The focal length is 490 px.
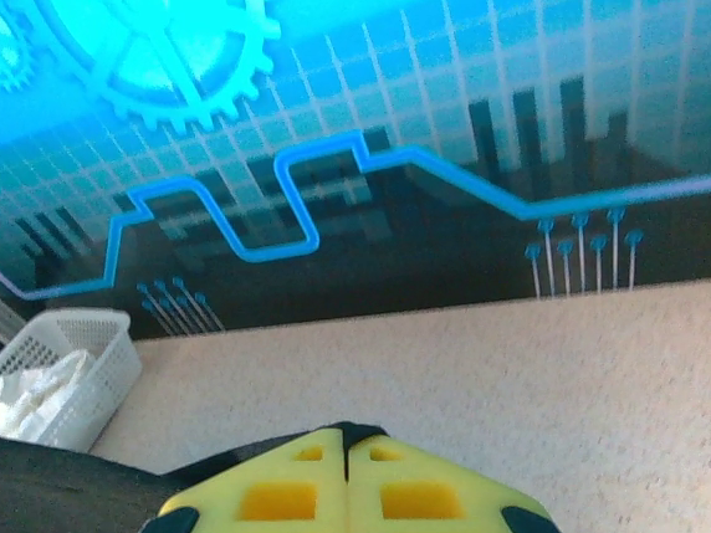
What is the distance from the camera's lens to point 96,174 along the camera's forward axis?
627mm

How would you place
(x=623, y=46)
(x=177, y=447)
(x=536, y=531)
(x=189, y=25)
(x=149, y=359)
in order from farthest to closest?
(x=149, y=359), (x=177, y=447), (x=189, y=25), (x=623, y=46), (x=536, y=531)

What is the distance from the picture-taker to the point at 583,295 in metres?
0.634

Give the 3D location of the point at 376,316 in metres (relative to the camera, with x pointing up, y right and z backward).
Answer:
(-0.075, 0.030, -0.731)

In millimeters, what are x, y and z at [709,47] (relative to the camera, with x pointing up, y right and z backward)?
(186, 300, -421)

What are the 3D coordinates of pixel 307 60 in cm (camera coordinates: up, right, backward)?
(20.5, -4.8, -48.4)

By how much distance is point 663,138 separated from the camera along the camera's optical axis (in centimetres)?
48.1

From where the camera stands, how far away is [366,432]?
0.087 meters

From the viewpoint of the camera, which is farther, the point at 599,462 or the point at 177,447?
the point at 177,447

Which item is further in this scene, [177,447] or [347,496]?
[177,447]

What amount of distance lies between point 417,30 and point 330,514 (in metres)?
0.464

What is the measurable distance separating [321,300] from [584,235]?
0.364m

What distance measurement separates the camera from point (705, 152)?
483 mm

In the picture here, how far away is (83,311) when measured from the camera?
2.695 feet

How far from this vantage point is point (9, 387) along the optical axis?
0.772 meters

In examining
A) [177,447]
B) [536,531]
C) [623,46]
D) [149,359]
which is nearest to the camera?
[536,531]

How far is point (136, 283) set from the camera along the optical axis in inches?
30.37

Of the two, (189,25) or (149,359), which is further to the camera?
(149,359)

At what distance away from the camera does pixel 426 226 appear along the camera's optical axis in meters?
0.603

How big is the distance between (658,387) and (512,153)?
0.292 m

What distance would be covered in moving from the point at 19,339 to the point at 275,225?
552mm

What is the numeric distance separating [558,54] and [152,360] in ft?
2.460

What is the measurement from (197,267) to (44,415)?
1.041 feet
